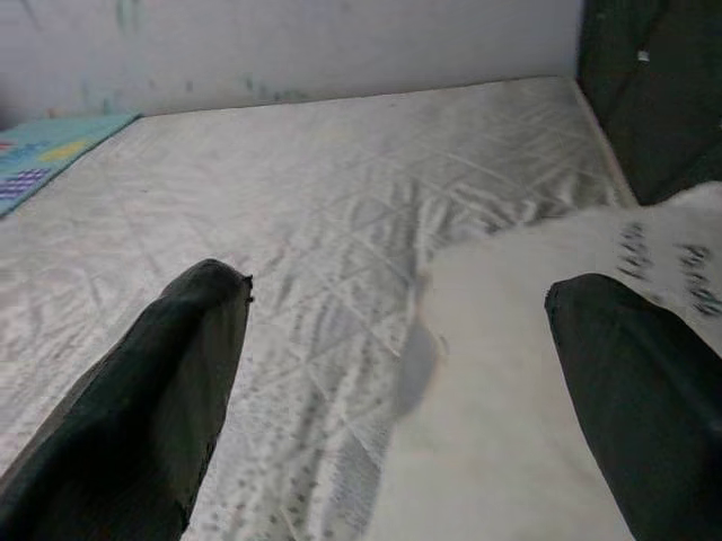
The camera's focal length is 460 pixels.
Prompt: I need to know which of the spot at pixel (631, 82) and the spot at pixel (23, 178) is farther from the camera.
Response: The farther one is the spot at pixel (23, 178).

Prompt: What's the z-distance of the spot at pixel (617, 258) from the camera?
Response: Looks like 36 centimetres.

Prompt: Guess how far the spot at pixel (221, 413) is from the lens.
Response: 9 centimetres, roughly.

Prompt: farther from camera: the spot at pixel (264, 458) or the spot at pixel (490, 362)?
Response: Farther: the spot at pixel (264, 458)

